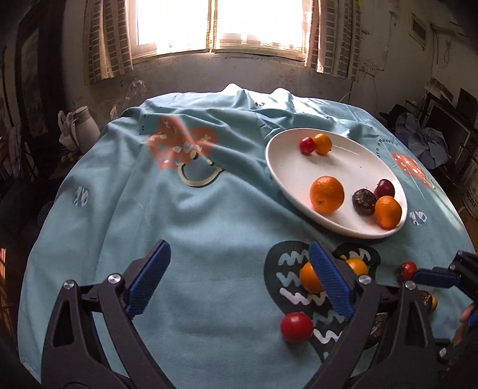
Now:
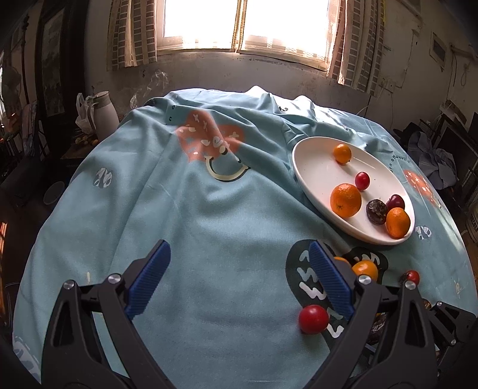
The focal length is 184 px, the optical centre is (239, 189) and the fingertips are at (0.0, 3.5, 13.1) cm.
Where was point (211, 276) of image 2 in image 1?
[187, 288]
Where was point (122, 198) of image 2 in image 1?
[99, 215]
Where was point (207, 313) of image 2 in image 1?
[185, 324]
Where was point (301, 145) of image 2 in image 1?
[276, 140]
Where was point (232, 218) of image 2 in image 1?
[205, 225]
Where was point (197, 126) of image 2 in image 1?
[168, 133]
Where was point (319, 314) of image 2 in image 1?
[302, 321]
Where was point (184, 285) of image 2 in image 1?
[161, 298]
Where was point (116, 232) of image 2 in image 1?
[95, 249]
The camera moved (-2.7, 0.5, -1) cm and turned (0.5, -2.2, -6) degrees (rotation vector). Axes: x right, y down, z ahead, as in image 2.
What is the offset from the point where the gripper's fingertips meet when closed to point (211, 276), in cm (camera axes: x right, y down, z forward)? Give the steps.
In image 1: (187, 288)
Lens distortion: too large to triangulate
Estimated depth ≈ 16.3 cm
Right of the camera ≈ -2.6 cm
Down from the camera ≈ 8.4 cm
From the fingertips = (right, down, depth) − fingertips = (-2.6, 8.4, 16.3) − (0.0, 3.5, 13.1) = (-2.6, 4.9, 3.2) cm
Between the fingers? no
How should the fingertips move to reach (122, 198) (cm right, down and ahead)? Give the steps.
In image 1: (99, 215)
Lens distortion: too large to triangulate
Estimated depth ≈ 19.9 cm
Right of the camera ≈ -14.7 cm
Down from the camera ≈ 1.1 cm
From the fingertips = (right, down, depth) − fingertips = (-14.7, 1.1, 19.9) − (0.0, 3.5, 13.1) = (-14.7, -2.4, 6.8) cm
Between the fingers? no
